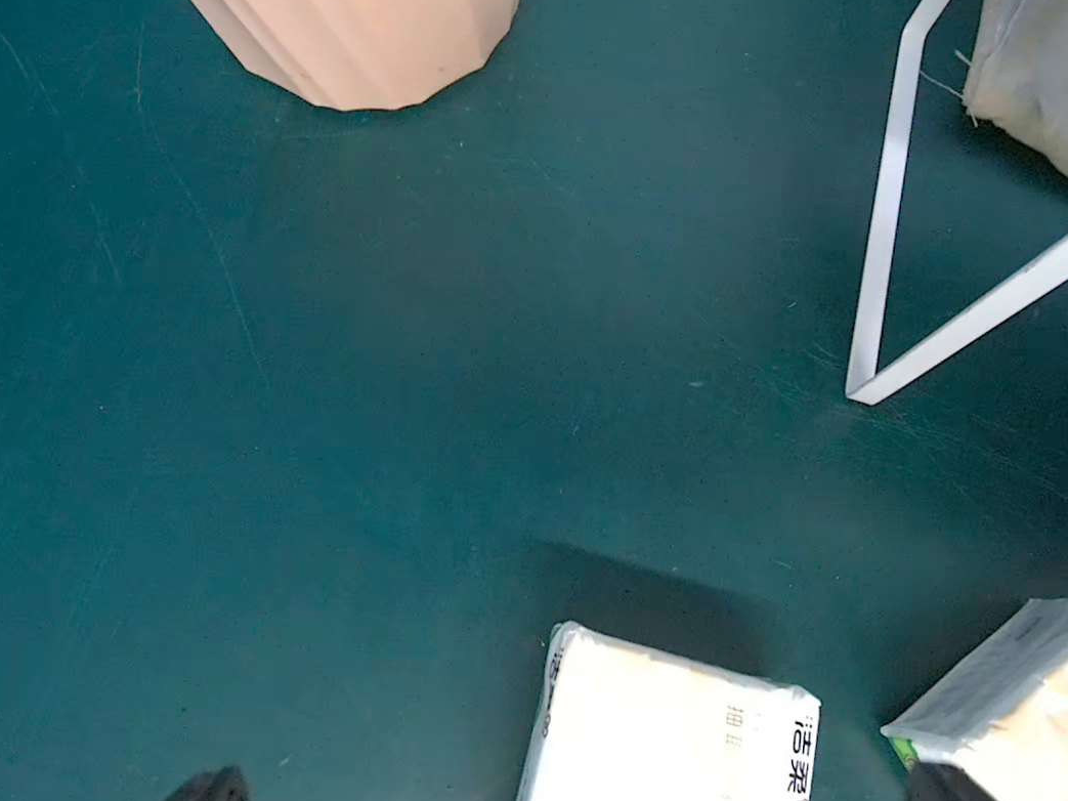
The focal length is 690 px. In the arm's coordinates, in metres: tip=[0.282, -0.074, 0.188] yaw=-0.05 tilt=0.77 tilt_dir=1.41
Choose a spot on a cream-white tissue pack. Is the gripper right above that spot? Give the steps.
Cream-white tissue pack: pixel (1045, 713)
Going straight down, the gripper lands at: (524, 654)
Error right in the image ~ 0.170 m
Error up in the image ~ -0.014 m
Image right, in the arm's axes = (cos(yaw), sin(yaw)) = (cos(-0.05), sin(-0.05)) = (0.999, -0.050)
Image up, in the arm's axes = (-sin(yaw), cos(yaw)) = (0.050, 0.999)
Move = error right * image right + error up * image up = 0.170 * (0.999, -0.050) + (-0.014) * (0.050, 0.999) = (0.169, -0.022) m
New position = tip + move = (0.282, -0.074) + (0.169, -0.022) = (0.451, -0.096) m
Length of the move = sqrt(0.169**2 + (-0.022)**2) = 0.170 m
Lined up (within 0.02 m)? 0.170 >= 0.02, so no
